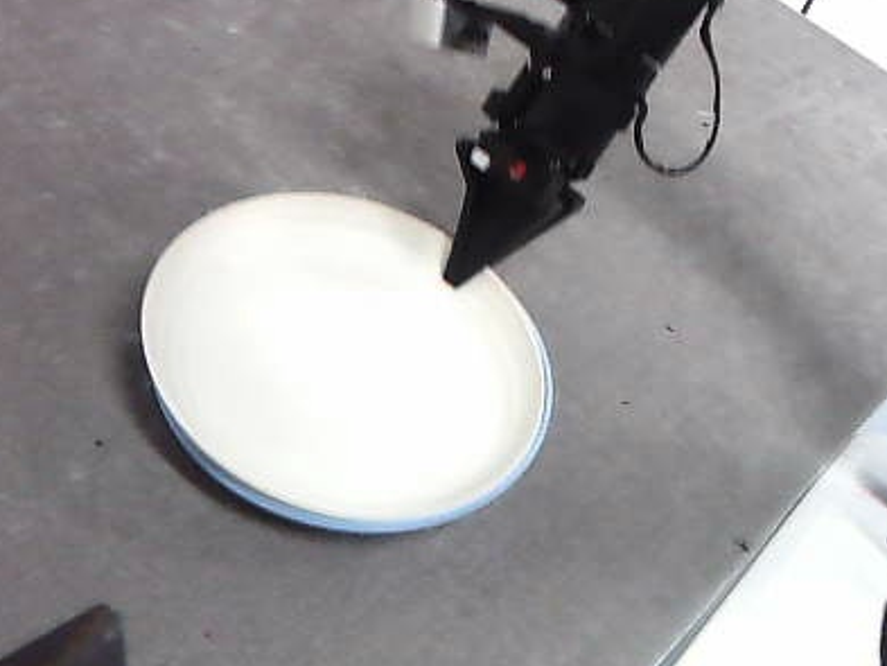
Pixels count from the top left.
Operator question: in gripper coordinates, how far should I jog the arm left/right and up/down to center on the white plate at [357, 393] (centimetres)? Left: 7.8 centimeters / down: 12.0 centimeters.
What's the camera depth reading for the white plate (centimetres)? About 52.9 centimeters.
